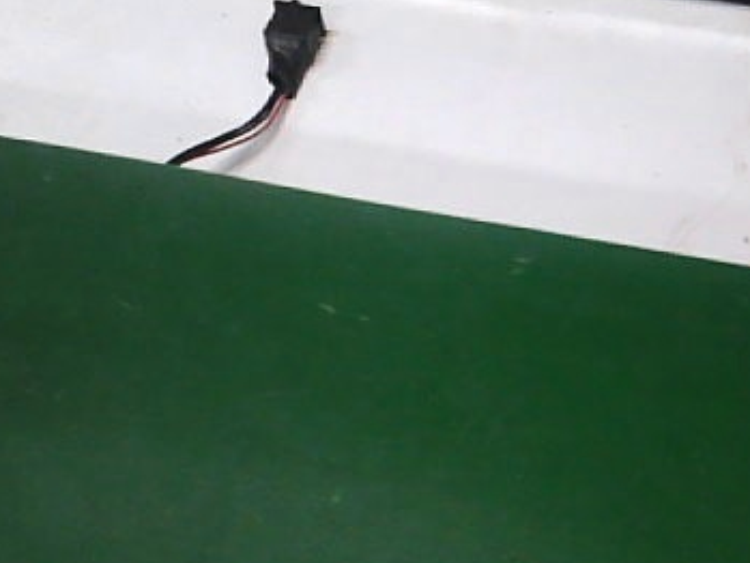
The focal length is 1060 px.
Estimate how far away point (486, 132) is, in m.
0.430
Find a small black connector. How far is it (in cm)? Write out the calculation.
Position in the image: (293, 35)
Edges: (271, 83), (307, 5)
Span in pixels = √((307 - 271)² + (83 - 5)²) = 86 px
Physical span ≈ 3.7 cm
Distance from the camera = focal length × physical span / span in pixels = 1060 × 3.7 / 86 = 45.6 cm
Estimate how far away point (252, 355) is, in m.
0.312
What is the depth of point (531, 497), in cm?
29.2
